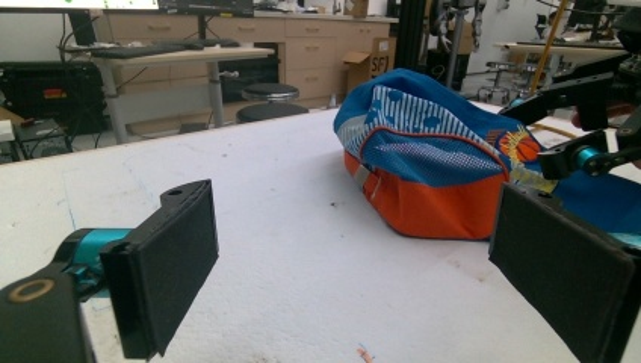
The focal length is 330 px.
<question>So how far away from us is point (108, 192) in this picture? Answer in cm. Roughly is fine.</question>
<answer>Approximately 28 cm</answer>
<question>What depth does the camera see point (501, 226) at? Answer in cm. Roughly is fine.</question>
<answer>Approximately 10 cm</answer>
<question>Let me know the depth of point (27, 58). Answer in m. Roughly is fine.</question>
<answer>Approximately 2.26 m</answer>
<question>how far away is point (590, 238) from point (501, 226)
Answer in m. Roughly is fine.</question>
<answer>Approximately 0.03 m</answer>
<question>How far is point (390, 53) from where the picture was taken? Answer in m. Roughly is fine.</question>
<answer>Approximately 3.08 m</answer>
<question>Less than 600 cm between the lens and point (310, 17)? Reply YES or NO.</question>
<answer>YES</answer>
